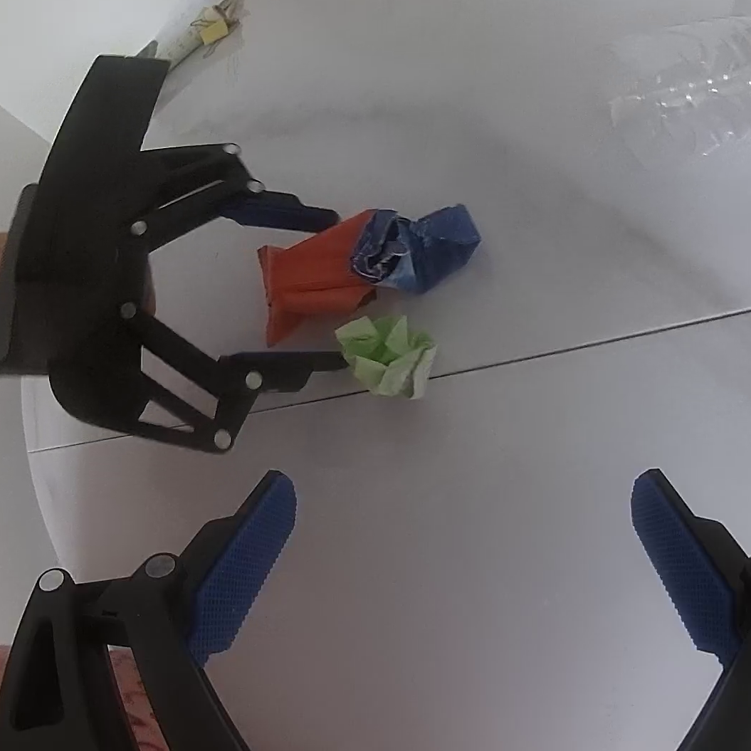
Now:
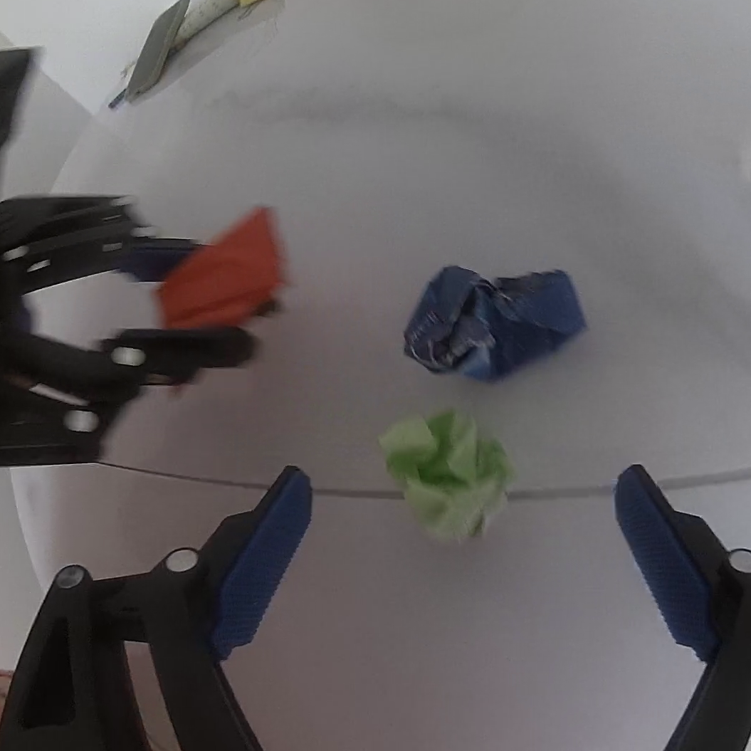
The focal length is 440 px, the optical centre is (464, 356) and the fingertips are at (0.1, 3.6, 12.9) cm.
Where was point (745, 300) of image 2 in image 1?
[614, 207]
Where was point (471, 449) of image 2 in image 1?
[403, 331]
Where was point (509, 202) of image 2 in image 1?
[428, 170]
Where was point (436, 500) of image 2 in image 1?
[378, 369]
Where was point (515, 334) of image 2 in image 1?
[433, 258]
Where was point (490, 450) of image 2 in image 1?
[418, 333]
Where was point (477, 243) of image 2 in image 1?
[405, 202]
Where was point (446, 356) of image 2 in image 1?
[377, 265]
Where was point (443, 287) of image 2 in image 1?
[374, 224]
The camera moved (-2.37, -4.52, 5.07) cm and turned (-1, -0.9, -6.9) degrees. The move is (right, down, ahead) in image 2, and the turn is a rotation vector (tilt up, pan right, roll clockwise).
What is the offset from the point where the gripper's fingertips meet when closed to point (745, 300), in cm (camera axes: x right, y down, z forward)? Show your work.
Match in image 1: (614, 207)
Lens distortion: too large to triangulate
Estimated depth ≈ 14.4 cm
Right of the camera ≈ 10.9 cm
Down from the camera ≈ -2.2 cm
From the fingertips = (right, down, depth) - fingertips = (10.9, -2.2, 14.4) - (0.1, 3.6, 12.9) = (10.8, -5.8, 1.5) cm
Is that point where the fingertips would close? no
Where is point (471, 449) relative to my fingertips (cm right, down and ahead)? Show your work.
Match in image 1: (403, 331)
Lens distortion: small
With the camera's turn undone = (403, 331) rotated by (1, 0.9, 6.9) degrees = (414, 317)
Shift in y = 317 - 449 = -132 px
Pixels from centre = 317 - 356 = -39 px
Depth = (focal length × move down - pixels from centre × move ahead) / shift = (440 × (-4.52) - (-39) × 5.07) / (-132) = (-1988.8 - (-197.73)) / (-132) = -1791.07 / (-132) = 13.6 cm
Right of the camera = (x - centre x) × depth / focal length = (471 - 464) × 13.6 / 440 = 0.2 cm
Down from the camera = (y - centre y) × depth / focal length = (449 - 356) × 13.6 / 440 = 2.9 cm
From the fingertips = (right, down, depth) - fingertips = (0.2, 2.9, 13.6) - (0.1, 3.6, 12.9) = (0.1, -0.7, 0.7) cm
Is that point where the fingertips would close? maybe
